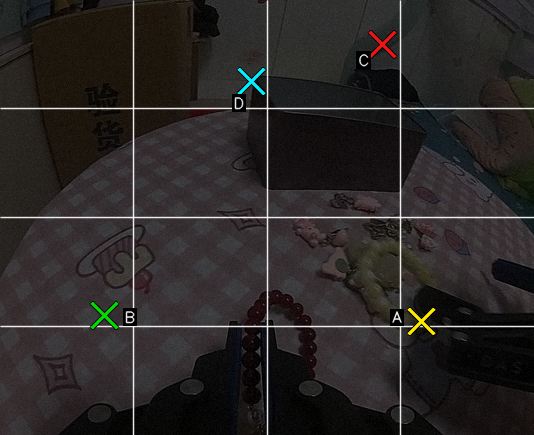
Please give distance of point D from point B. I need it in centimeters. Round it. 154 centimetres
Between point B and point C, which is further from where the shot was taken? Point C
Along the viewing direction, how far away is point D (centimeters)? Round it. 147 centimetres
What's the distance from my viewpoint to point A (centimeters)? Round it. 16 centimetres
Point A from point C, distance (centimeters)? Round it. 166 centimetres
